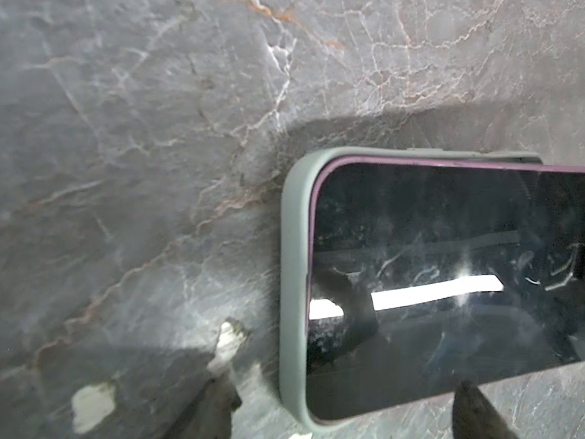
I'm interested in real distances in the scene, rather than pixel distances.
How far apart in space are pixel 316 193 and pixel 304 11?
0.166 feet

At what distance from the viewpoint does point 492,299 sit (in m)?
0.129

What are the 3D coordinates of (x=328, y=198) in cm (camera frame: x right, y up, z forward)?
(1.0, 0.5, 10.1)

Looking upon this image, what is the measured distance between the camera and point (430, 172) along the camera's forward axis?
11.0 centimetres

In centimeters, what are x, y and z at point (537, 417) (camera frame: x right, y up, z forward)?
(14.1, -10.5, 22.1)

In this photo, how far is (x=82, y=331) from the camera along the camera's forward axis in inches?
3.45

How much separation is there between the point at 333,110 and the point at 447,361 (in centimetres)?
8.4

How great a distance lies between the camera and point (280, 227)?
11.0 cm

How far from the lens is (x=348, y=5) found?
11.5cm

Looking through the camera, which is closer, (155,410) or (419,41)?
(155,410)

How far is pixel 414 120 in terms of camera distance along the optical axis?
13.8 centimetres

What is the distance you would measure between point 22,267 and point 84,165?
20 millimetres

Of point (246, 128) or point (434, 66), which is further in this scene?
point (434, 66)

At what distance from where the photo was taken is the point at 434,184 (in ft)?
0.366

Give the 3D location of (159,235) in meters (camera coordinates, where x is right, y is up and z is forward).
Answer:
(-0.029, -0.003, 0.093)

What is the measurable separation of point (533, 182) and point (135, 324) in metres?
0.125

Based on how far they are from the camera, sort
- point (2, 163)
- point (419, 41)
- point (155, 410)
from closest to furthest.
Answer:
point (2, 163), point (155, 410), point (419, 41)

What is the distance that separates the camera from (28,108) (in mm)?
77

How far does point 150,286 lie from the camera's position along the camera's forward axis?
0.308ft

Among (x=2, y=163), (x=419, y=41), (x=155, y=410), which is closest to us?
(x=2, y=163)

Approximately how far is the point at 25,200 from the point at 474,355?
0.432 feet

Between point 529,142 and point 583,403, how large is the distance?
0.627ft
